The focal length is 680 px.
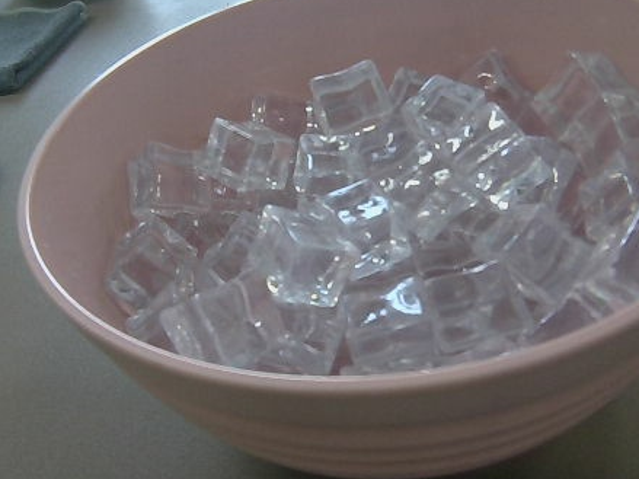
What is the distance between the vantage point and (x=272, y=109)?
277mm

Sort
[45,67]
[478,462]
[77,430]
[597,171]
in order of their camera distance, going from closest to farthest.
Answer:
[478,462] → [597,171] → [77,430] → [45,67]

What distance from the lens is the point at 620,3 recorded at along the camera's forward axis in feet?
0.728

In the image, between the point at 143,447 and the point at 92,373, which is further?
the point at 92,373

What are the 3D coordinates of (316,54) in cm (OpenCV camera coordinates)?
(-0.1, -7.7, 28.3)

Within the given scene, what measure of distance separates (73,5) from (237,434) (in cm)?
48.9

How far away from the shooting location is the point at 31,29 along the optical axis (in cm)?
53.0

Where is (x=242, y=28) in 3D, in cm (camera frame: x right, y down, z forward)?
(-3.1, -8.5, 27.2)

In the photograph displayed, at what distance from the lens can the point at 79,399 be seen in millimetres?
254

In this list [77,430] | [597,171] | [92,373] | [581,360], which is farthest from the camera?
[92,373]

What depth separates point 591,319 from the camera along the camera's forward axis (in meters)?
0.169

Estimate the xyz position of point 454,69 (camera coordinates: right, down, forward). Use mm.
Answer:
(55, -69, 276)

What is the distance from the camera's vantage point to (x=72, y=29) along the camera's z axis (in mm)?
532

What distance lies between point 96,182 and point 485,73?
14.8 centimetres

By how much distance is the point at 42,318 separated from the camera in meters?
0.292

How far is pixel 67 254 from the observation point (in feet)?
0.652

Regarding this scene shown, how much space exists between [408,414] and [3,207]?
304 millimetres

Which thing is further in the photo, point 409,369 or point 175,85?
point 175,85

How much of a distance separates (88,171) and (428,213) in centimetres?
11.1

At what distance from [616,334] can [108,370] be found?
7.78 inches

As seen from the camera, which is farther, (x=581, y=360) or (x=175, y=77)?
(x=175, y=77)

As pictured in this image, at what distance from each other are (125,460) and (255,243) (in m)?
0.090

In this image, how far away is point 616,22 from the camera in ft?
0.737
